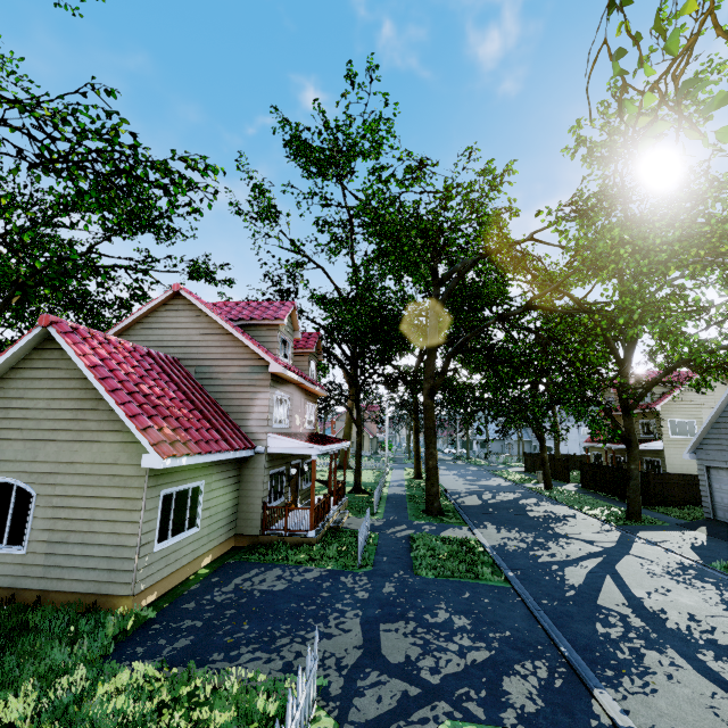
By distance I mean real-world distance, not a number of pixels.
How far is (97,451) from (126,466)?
34.7 inches

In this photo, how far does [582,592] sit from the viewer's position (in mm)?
10031

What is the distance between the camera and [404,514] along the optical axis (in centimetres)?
1855

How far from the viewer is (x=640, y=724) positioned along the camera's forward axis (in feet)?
17.9

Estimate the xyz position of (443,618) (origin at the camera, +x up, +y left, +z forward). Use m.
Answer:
(-5.75, -1.79, 8.23)

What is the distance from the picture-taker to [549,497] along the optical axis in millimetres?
25297

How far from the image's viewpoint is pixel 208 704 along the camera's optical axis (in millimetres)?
5344

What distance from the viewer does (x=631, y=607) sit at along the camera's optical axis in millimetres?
9148

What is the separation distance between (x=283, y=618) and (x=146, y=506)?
3.95 m

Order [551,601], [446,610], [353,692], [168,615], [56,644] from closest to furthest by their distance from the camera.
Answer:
[353,692] < [56,644] < [168,615] < [446,610] < [551,601]

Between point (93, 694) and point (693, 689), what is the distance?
953 cm

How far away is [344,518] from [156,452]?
33.6 ft

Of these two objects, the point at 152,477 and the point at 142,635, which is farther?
the point at 152,477

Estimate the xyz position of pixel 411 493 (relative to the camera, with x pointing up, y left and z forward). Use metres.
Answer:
(-9.04, -3.31, 25.50)

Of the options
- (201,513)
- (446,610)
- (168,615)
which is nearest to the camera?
(168,615)

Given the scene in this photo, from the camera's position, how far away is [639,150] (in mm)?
2297

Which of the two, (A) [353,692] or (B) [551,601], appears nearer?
(A) [353,692]

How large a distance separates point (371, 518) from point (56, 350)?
45.9ft

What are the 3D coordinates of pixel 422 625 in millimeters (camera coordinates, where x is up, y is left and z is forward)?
(-5651, -1268, 7879)

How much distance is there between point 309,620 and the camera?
7.85 metres

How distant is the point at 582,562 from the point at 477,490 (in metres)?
15.8

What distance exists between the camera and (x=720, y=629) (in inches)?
322

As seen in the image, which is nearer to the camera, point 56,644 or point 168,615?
point 56,644
